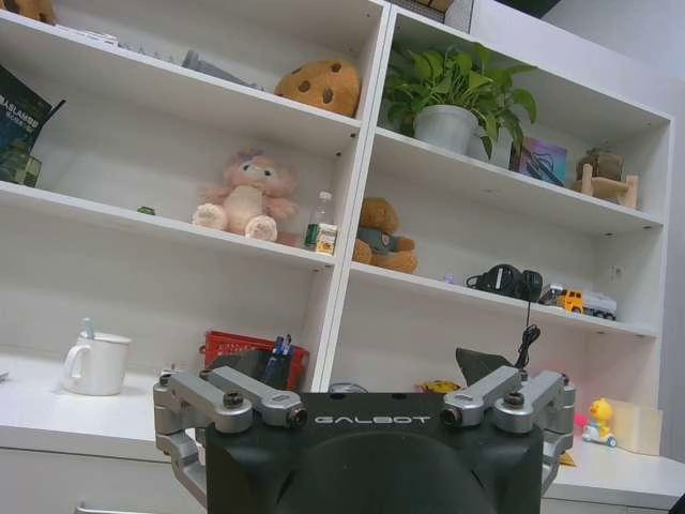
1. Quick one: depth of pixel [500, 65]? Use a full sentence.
The depth of pixel [500, 65] is 118.2 centimetres.
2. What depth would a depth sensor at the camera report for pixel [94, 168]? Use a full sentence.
The distance between the lens and pixel [94, 168] is 107.3 centimetres.
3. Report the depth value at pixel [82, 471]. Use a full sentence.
The estimated depth of pixel [82, 471] from the camera is 51.4 centimetres.
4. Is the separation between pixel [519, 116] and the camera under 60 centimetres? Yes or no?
No.
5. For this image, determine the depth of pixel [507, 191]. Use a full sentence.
The range from the camera to pixel [507, 191] is 122.8 centimetres.
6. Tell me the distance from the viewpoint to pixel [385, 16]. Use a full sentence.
Seen from the camera, pixel [385, 16] lies at a depth of 106.9 centimetres.
